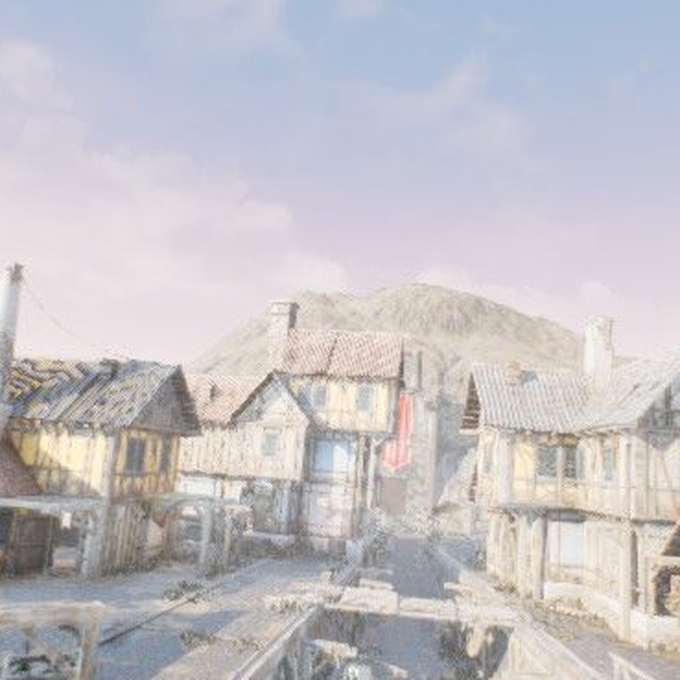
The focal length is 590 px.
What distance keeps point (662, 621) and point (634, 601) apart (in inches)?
42.6

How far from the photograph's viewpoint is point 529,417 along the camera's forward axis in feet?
79.3

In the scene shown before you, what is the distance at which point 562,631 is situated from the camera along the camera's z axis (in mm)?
19061

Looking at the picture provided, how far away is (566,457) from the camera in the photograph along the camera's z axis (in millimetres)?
23878

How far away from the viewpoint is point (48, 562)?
22416 millimetres

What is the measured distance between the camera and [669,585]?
18.7m

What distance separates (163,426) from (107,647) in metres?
12.5

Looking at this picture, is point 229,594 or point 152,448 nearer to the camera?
point 229,594

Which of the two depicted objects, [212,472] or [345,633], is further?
[212,472]

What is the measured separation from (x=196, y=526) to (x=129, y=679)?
2236 cm

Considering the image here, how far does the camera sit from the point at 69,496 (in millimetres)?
22811

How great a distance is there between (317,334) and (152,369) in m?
12.1

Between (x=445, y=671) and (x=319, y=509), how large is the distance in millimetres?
10921

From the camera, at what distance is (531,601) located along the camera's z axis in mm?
22941

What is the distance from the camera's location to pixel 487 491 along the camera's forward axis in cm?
2553

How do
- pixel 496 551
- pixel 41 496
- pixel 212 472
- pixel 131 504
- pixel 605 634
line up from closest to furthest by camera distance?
1. pixel 605 634
2. pixel 41 496
3. pixel 131 504
4. pixel 496 551
5. pixel 212 472

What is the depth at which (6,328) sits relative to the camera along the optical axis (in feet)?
78.8

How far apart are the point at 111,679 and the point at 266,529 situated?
64.0ft

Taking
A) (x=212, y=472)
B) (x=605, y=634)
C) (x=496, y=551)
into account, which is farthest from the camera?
(x=212, y=472)

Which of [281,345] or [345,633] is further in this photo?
[281,345]

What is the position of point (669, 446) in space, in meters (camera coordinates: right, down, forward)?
(11.01, 3.69, 19.50)

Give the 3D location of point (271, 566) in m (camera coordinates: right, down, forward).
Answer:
(-3.25, 10.89, 27.30)

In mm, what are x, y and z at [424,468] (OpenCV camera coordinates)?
(9573, 15016, 66041)
